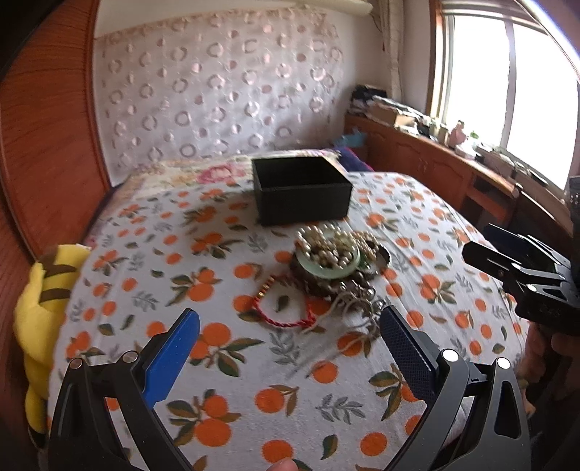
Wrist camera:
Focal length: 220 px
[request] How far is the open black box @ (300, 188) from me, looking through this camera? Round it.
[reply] 11 inches, roughly.
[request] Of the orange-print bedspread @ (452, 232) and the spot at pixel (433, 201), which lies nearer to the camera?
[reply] The orange-print bedspread @ (452, 232) is closer to the camera.
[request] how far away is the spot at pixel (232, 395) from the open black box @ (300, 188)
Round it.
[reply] Around 9 inches.
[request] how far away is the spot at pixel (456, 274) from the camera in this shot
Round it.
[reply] It's roughly 10 inches from the lens.
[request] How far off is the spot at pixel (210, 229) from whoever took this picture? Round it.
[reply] Depth: 12 inches.
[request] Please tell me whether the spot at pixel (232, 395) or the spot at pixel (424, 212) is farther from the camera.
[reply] The spot at pixel (424, 212) is the farther one.
